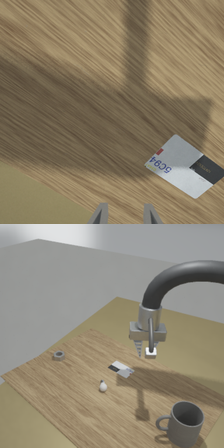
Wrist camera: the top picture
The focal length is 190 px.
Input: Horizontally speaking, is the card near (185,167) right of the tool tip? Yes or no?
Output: Yes.
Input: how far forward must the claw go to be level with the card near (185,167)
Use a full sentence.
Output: In the pointing direction, the distance still to close between the jaws and the card near (185,167) is 0.096 m.
